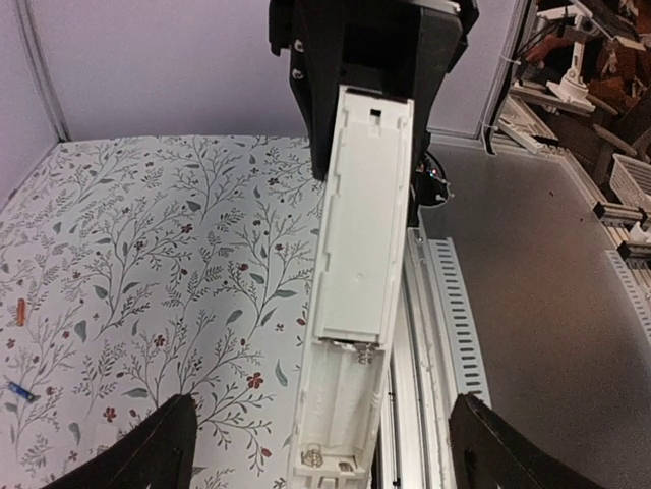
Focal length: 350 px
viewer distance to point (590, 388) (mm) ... 326
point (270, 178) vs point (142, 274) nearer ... point (142, 274)
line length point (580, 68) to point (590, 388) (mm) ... 1079
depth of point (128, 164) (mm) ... 588
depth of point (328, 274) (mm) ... 110
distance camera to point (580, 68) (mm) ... 858
